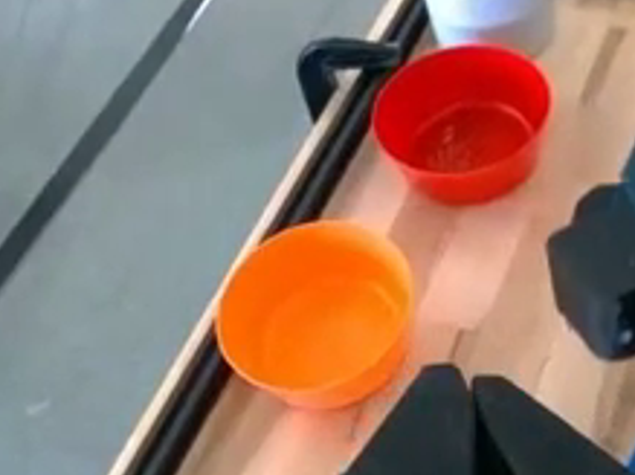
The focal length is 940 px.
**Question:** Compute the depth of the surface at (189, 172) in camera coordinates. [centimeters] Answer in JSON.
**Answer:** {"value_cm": 200.8}

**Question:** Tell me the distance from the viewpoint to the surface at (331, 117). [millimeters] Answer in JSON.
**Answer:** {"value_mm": 700}

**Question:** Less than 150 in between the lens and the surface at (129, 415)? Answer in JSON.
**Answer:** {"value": true}

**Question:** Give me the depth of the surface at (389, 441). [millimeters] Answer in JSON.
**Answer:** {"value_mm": 84}

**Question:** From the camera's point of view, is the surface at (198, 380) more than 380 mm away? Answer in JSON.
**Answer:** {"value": true}

